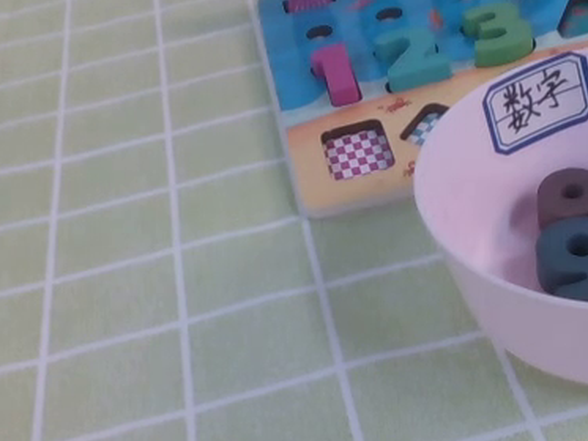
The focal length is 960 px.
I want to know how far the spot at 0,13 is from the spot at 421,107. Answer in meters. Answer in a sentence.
The estimated distance from the spot at 421,107 to the spot at 0,13 is 0.328 m.
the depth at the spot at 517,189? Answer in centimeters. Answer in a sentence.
The spot at 517,189 is at a depth of 35.9 cm.
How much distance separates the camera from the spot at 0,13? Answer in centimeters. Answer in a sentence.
From where the picture was taken, the spot at 0,13 is about 63.6 cm away.
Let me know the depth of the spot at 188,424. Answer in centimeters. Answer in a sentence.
The spot at 188,424 sits 32.7 cm from the camera.
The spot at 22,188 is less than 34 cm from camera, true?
no
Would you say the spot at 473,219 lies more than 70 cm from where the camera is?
no
